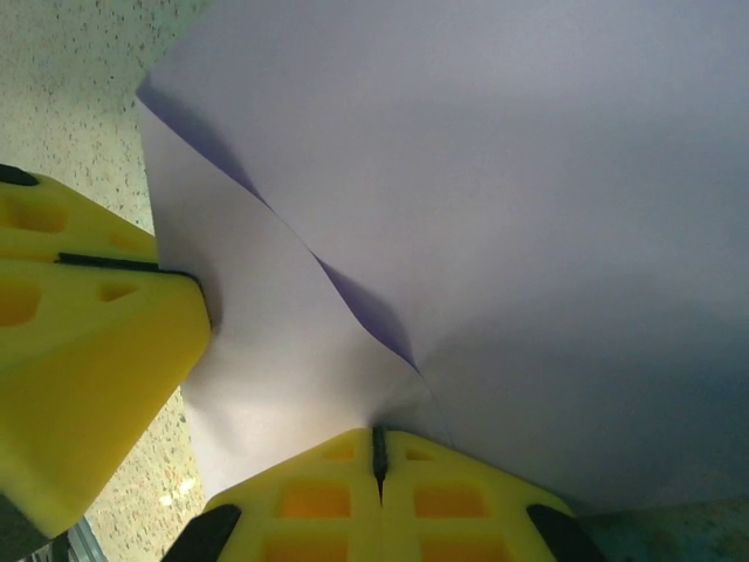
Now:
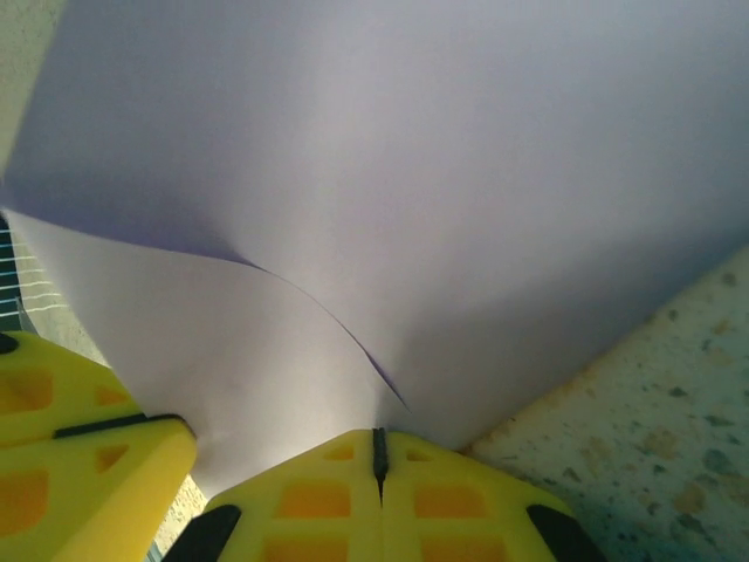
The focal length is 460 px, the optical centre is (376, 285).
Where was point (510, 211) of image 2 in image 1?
[595, 297]
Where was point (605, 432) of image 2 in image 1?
[674, 527]
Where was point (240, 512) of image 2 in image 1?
on the gripper
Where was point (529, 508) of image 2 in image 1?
on the gripper
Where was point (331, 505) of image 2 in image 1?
on the gripper
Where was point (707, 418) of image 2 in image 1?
out of view
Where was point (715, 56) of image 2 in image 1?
out of view
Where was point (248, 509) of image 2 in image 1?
on the gripper
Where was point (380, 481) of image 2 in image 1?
on the gripper
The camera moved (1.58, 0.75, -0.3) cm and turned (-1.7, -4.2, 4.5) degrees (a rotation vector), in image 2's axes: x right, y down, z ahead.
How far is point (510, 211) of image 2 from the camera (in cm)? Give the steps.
Match in image 1: (595, 297)
Lens distortion: small
Without the rotation = (595, 297) rotated by (1.7, 4.2, -4.5) degrees = (638, 264)
Parallax in x = 638 - 510 = 128 px
Pixels from centre = 638 - 376 = 262 px
Depth = (focal length * move right - pixels from centre * move ahead) / parallax = (460 * 1.58 - 262 * (-0.3)) / 128 = (726.8 - (-78.6)) / 128 = 805.4 / 128 = 6.3 cm
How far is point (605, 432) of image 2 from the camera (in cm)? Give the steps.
Match in image 1: (674, 527)
Lens distortion: small
Without the rotation = (674, 527) rotated by (1.7, 4.2, -4.5) degrees = (738, 496)
Parallax in x = 738 - 605 = 133 px
Pixels from centre = 738 - 376 = 362 px
Depth = (focal length * move right - pixels from centre * move ahead) / parallax = (460 * 1.58 - 362 * (-0.3)) / 133 = (726.8 - (-108.6)) / 133 = 835.4 / 133 = 6.3 cm
